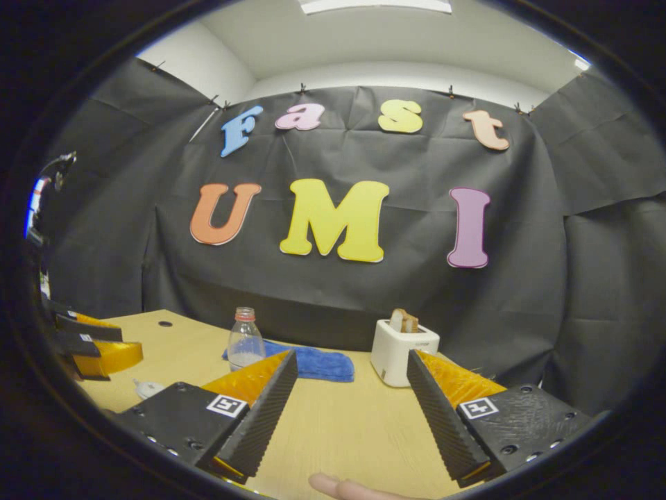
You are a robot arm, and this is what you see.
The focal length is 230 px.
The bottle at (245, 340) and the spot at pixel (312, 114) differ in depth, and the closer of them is the bottle at (245, 340).
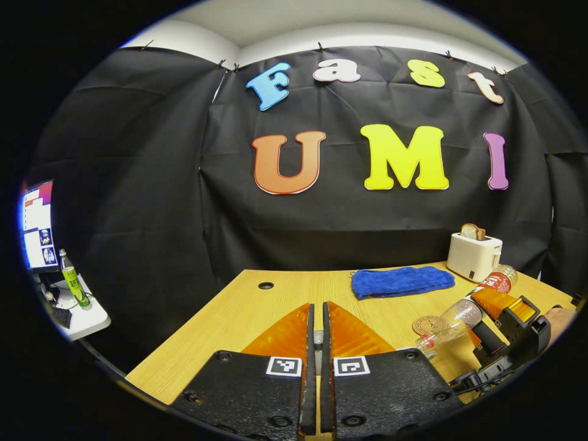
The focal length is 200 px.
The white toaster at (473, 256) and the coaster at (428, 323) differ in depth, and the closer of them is the coaster.
